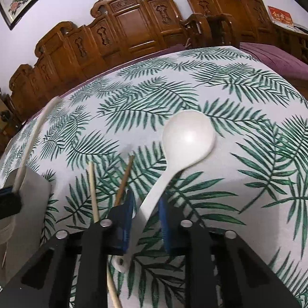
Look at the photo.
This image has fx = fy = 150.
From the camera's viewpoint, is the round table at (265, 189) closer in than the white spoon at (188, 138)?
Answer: yes
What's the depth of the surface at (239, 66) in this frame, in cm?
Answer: about 24.5 centimetres
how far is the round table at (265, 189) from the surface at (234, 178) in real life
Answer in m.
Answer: about 0.034 metres
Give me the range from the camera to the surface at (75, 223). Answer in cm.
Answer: about 14.0 centimetres
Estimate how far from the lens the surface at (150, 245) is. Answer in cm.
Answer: about 10.7 centimetres
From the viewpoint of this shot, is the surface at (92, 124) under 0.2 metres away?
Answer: no
